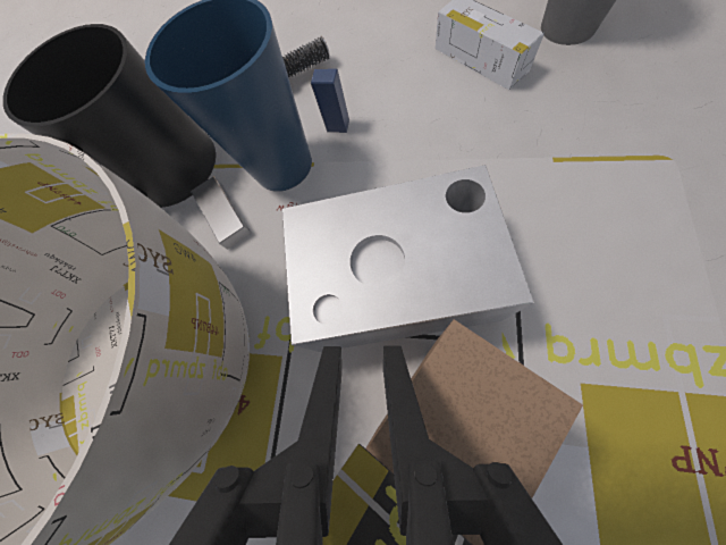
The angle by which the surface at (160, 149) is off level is 90°.
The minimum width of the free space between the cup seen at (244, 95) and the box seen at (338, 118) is 19 millimetres.
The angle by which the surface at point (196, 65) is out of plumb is 6°.
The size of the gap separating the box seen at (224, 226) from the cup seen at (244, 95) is 26 millimetres.
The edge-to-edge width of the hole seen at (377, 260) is 31 millimetres.
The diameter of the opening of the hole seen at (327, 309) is 17 millimetres.
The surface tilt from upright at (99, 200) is 6°.
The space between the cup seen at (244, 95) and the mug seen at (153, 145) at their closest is 31 millimetres.
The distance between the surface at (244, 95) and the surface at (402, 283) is 134 millimetres.
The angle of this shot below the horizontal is 70°.
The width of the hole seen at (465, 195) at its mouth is 22 millimetres.
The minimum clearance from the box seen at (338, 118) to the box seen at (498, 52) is 111 millimetres.
